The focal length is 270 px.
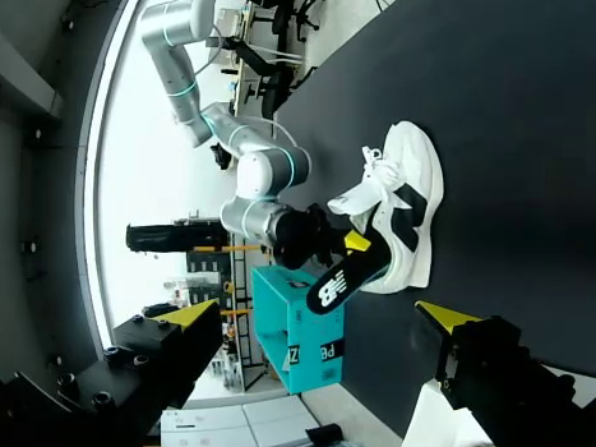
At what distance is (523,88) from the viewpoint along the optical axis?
22.5 cm

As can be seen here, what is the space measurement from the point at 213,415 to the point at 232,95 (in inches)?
159.80

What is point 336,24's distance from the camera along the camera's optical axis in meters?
2.126

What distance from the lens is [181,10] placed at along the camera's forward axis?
0.390 metres

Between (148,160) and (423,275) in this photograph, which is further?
(148,160)

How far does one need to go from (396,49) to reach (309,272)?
0.700 meters

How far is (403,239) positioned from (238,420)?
3.351m

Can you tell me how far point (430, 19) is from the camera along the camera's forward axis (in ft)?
1.139

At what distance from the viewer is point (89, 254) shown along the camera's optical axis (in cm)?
248.2

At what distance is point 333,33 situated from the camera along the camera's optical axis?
2183 millimetres

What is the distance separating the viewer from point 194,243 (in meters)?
2.536

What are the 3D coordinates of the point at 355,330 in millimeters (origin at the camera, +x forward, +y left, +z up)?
(629, -139, -269)

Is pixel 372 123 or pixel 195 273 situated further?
pixel 195 273

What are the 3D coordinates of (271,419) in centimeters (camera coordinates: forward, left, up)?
(261.7, 36.7, -236.8)

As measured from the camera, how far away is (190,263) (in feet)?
9.324

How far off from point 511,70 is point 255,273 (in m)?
0.949

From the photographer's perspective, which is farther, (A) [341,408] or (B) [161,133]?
(B) [161,133]

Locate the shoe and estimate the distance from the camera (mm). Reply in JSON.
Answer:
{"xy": [409, 198], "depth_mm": 383}
